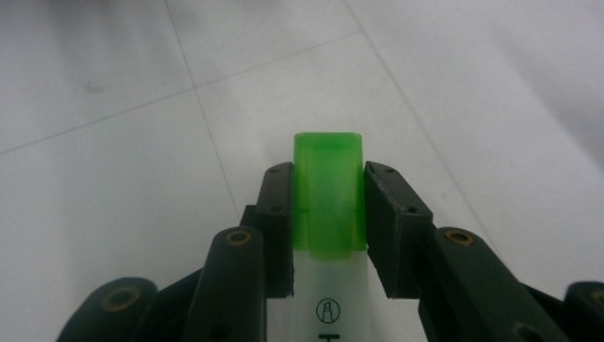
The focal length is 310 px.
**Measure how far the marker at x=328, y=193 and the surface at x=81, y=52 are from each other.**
16.0 cm or so.

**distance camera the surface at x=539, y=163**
13.7 cm or so.

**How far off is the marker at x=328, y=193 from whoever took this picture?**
Looks like 8.3 cm.

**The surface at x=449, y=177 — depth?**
Looks like 13.5 cm.

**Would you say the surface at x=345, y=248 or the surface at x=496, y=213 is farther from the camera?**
The surface at x=496, y=213, it's more distant.

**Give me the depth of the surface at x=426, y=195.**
13.2 cm or so.

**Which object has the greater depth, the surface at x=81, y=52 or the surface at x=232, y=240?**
My answer is the surface at x=81, y=52.

